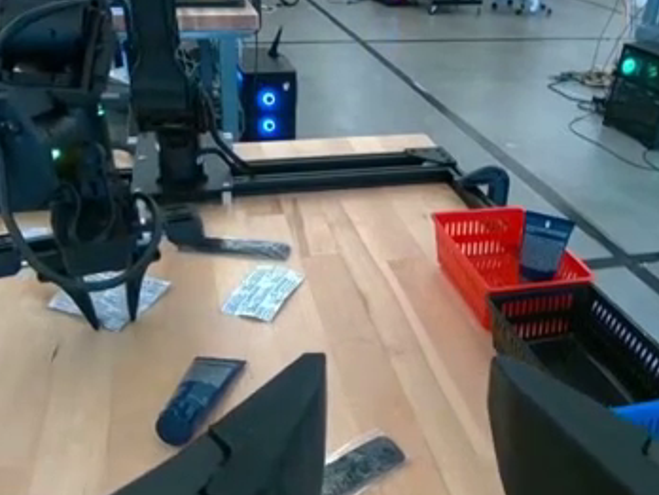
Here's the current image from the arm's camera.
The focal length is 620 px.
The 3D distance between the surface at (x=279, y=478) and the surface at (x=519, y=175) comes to 3.056 meters.
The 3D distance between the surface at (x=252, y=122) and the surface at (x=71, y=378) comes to 2.308 meters.
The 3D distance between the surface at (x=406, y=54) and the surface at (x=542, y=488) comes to 5.058 meters.
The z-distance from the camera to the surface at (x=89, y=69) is 0.460 meters.
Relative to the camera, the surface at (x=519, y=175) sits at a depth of 2.954 meters.
